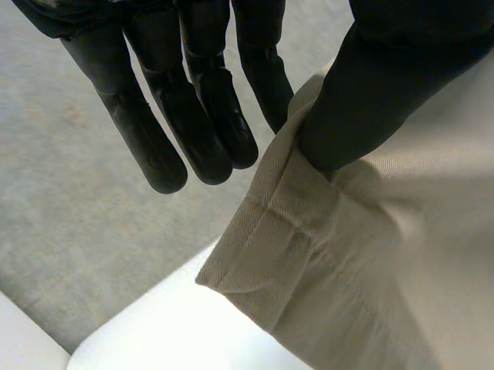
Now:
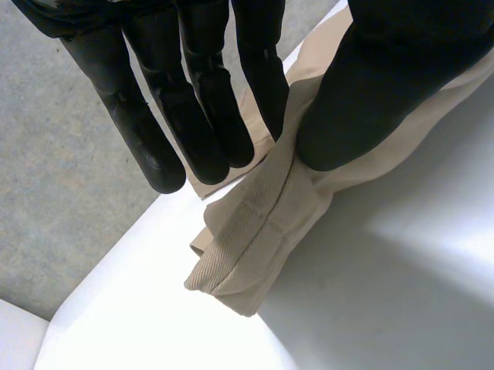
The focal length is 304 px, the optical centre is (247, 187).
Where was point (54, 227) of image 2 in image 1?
[99, 267]
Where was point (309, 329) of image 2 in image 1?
out of view
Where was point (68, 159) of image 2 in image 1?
[128, 210]
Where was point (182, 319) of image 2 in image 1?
out of view
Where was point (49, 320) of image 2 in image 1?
[70, 353]
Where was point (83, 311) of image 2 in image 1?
[113, 356]
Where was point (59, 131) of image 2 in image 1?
[128, 186]
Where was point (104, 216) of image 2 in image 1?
[144, 265]
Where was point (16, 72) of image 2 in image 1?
[110, 134]
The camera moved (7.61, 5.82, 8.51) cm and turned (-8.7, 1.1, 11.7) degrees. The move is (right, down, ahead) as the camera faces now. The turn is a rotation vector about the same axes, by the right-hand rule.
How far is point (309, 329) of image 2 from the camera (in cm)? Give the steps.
Same point in image 1: out of view, so can't triangulate
Depth by eye ≈ 18.5 cm
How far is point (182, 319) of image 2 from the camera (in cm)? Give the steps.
Same point in image 1: out of view, so can't triangulate
Depth by eye ≈ 28.4 cm
